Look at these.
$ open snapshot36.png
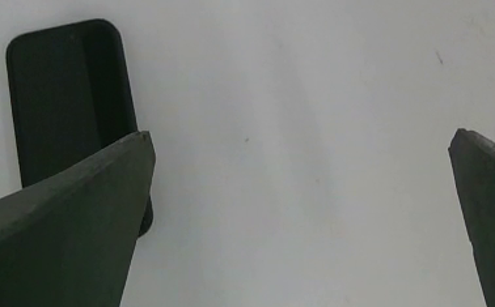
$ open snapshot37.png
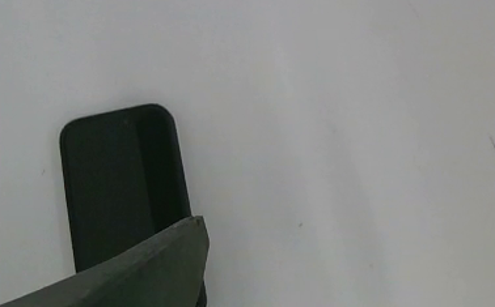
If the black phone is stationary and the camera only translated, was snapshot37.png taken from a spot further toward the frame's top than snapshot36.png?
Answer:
Yes
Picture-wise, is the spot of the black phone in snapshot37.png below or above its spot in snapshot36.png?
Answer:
Below
